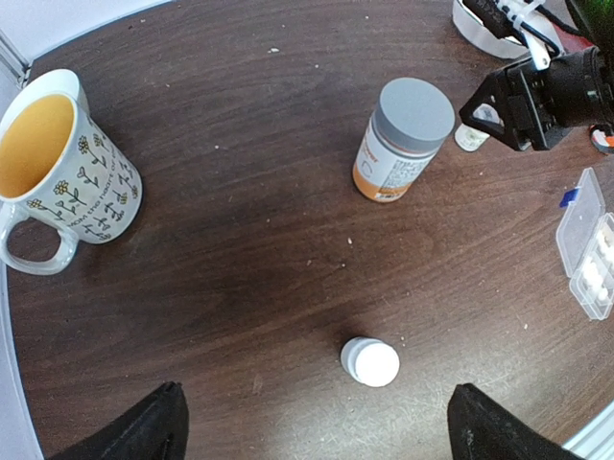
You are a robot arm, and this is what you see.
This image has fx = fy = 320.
(1) Does the cream mug need moving right or left to be centred horizontally in the frame?
Solution: right
(2) In the image, to move the small white bottle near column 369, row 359 to the cream mug, is the direction down or up?
Solution: up
(3) In the camera image, which side of the gripper is the small white bottle on: left or right?
Solution: right
